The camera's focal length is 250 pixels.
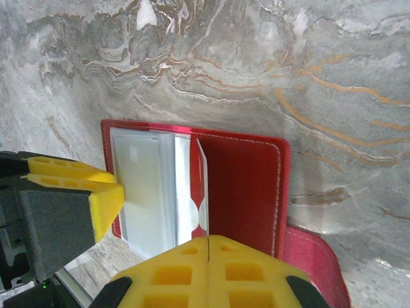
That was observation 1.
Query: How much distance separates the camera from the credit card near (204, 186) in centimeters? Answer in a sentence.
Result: The camera is 13.2 centimeters from the credit card near (204, 186).
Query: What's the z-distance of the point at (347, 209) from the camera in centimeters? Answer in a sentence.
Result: The camera is 9.8 centimeters from the point at (347, 209).
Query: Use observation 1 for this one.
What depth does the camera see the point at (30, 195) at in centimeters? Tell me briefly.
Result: 13.0 centimeters.
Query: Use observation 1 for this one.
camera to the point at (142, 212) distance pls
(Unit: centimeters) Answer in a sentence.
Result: Its depth is about 18.1 centimeters.
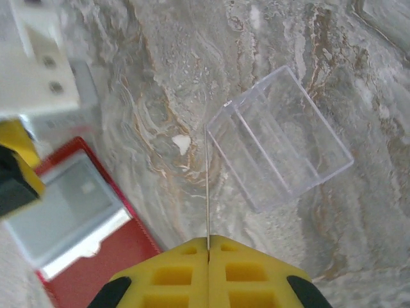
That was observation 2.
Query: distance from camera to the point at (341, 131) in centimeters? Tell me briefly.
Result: About 27.8 centimeters from the camera.
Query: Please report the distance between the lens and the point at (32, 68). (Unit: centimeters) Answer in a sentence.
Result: It's about 13.1 centimeters away.
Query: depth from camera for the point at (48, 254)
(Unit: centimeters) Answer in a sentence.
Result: The depth is 22.6 centimeters.
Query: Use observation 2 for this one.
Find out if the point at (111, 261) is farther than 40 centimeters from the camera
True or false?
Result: false
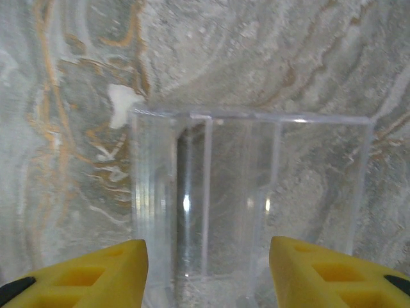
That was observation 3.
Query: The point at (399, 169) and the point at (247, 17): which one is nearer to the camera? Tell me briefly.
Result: Should be the point at (247, 17).
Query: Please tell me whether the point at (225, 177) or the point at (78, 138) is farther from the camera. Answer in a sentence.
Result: I think the point at (225, 177).
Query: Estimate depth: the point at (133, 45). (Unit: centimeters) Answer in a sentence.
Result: The depth is 12.0 centimeters.
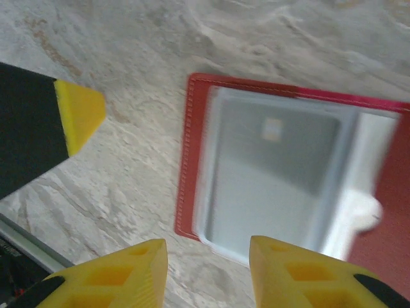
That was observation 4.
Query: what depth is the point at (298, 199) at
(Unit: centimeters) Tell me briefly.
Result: Estimated at 12.2 centimeters.
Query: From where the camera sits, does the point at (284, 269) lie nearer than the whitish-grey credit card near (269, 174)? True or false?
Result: true
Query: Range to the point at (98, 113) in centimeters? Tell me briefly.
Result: 13.6 centimeters, roughly.
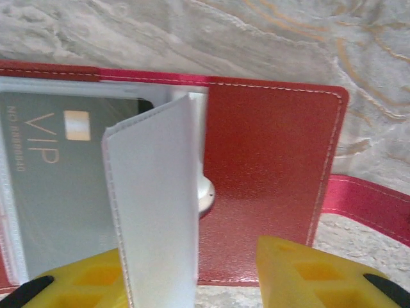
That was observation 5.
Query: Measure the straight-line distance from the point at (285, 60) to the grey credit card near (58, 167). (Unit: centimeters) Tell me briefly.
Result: ~10.0 centimeters
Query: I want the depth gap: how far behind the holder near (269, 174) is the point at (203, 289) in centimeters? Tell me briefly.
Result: Close to 2.3 centimeters.
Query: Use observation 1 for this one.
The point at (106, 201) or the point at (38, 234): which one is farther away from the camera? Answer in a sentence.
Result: The point at (106, 201) is farther.
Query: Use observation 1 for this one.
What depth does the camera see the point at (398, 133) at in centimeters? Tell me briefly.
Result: 8.4 centimeters from the camera.
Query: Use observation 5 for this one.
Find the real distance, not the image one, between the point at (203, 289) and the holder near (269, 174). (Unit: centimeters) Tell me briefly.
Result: ~7.6 centimeters
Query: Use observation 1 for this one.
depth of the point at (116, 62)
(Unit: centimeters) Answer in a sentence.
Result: Its depth is about 19.0 centimeters.
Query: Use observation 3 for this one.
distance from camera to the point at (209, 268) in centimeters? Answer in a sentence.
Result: The camera is 15.6 centimeters from the point at (209, 268).
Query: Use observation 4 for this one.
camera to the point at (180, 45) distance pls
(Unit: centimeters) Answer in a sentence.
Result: The point at (180, 45) sits about 14.3 centimeters away.
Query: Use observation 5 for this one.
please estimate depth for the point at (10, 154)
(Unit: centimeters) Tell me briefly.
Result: Roughly 9.3 centimeters from the viewpoint.
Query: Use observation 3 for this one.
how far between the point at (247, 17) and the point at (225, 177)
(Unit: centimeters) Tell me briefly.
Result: Straight line: 8.6 centimeters.
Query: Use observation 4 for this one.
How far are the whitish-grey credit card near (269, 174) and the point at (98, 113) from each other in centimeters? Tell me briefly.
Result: 9.7 centimeters or so.
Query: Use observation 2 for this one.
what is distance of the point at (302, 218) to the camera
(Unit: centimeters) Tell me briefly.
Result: 25.6 centimeters, roughly.
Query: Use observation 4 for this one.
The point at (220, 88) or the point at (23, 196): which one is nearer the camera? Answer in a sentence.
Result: The closer one is the point at (220, 88).
